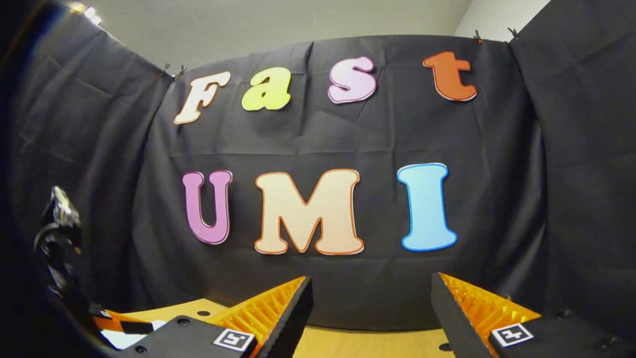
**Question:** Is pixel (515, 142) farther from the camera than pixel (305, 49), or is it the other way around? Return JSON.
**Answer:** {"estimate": "pixel (305, 49)"}

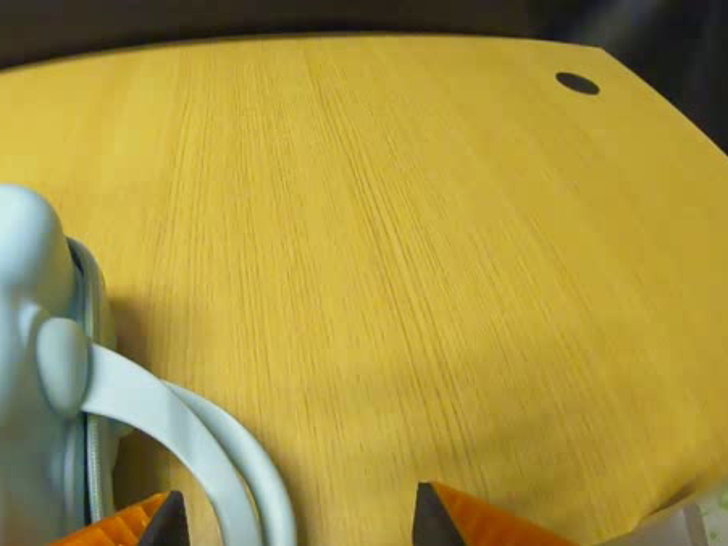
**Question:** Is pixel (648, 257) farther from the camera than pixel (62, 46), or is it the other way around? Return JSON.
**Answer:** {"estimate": "pixel (62, 46)"}

